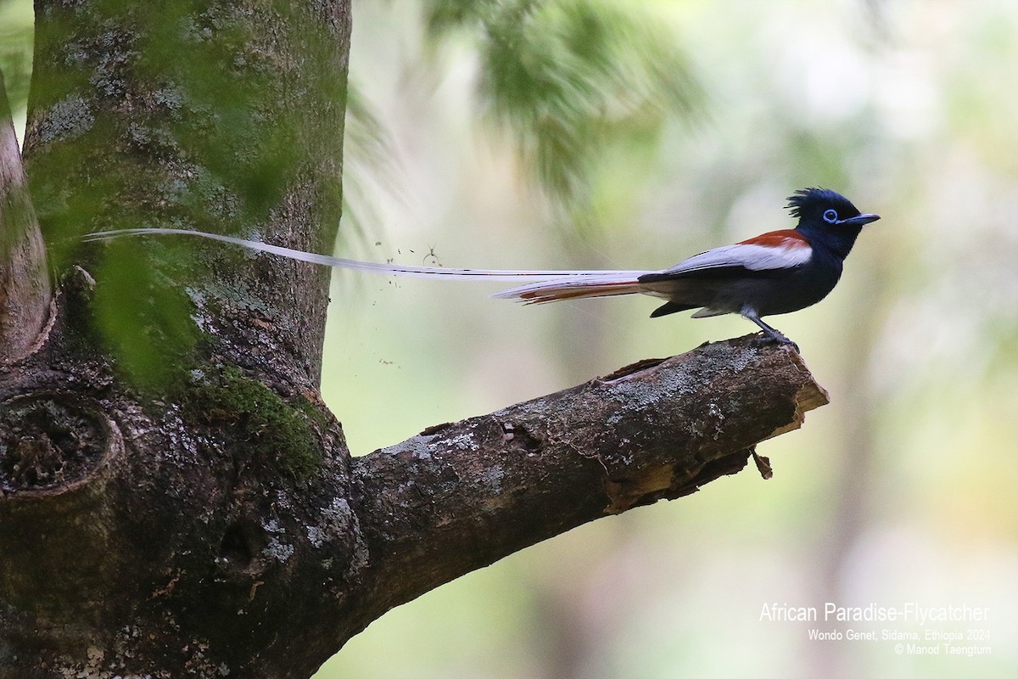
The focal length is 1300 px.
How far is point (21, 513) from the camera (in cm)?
43.8
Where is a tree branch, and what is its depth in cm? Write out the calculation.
Position in the image: (569, 459)
Endpoints: (366, 536), (805, 373)
Apparent span = sqrt((805 - 366)^2 + (536 - 373)^2) = 468 px
Physical span: about 18.8 cm
Depth = focal length * physical span / apparent span = 1300 * 18.8 / 468 = 52.2 cm
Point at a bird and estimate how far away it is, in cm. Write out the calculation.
Position in the image: (682, 285)
Endpoints: (90, 236), (841, 266)
Apparent span = sqrt((841 - 90)^2 + (266 - 236)^2) = 752 px
Physical span: about 38.8 cm
Depth = focal length * physical span / apparent span = 1300 * 38.8 / 752 = 67.1 cm
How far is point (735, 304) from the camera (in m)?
0.672
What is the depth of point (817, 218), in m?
0.729
